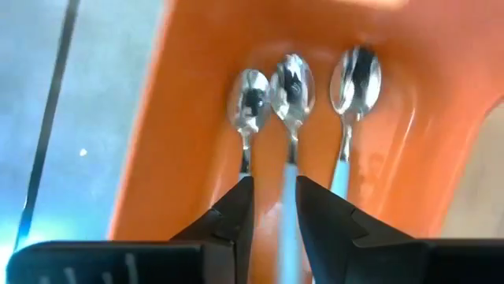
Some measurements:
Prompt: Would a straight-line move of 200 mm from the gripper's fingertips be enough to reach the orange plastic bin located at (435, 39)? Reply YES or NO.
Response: YES

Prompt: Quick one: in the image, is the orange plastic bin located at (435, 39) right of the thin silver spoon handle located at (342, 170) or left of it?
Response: Right

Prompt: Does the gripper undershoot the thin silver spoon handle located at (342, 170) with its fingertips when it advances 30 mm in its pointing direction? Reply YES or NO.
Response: YES

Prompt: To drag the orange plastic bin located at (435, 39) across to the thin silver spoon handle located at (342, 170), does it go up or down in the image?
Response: Down

